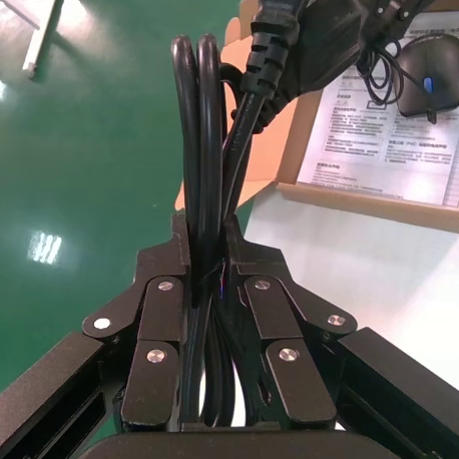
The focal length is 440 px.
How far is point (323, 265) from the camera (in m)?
0.448
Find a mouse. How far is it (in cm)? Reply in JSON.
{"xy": [431, 58], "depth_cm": 41.9}
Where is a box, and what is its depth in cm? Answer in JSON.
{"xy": [281, 143], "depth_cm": 45.8}
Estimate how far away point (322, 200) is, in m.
0.452
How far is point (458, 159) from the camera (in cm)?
41.4
